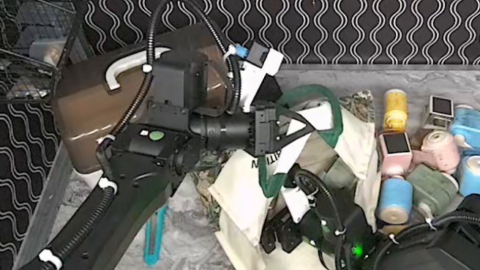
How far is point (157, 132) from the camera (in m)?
0.616
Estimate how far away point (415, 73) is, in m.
1.221
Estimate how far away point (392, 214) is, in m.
0.931
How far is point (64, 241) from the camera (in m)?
0.485
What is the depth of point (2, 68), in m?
0.827
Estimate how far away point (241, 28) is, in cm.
119.2
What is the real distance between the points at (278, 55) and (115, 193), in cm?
28.0
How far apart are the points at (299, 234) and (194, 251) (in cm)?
21.0
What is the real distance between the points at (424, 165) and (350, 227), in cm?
28.7
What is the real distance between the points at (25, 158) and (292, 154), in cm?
57.8
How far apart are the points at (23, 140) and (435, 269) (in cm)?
79.6
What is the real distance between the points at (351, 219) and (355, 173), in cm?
6.6
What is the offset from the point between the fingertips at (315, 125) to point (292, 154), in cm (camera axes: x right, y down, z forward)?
-3.1, 3.9, -1.1
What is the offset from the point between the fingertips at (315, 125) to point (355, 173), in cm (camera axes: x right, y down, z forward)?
5.8, 6.9, 1.7
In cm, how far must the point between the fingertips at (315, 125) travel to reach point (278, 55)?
11.3
